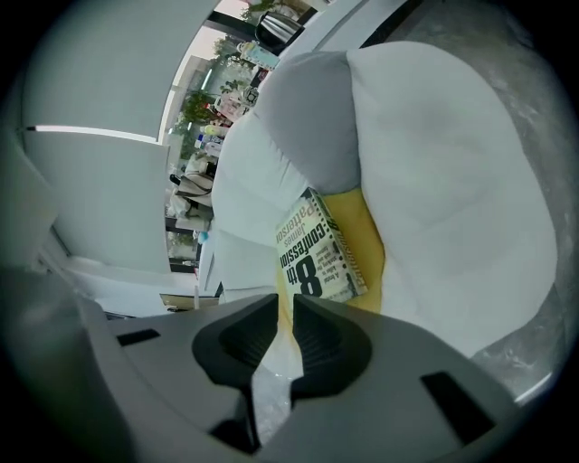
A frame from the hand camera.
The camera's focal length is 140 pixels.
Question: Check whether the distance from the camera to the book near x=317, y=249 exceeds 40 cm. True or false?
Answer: false

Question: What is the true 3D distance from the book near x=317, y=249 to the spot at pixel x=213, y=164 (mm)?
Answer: 976 mm

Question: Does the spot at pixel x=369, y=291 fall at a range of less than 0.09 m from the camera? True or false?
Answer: false

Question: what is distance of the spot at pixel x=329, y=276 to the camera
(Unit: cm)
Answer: 21.1 cm

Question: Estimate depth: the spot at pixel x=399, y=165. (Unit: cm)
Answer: 11.9 cm

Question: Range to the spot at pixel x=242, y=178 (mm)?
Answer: 404 mm

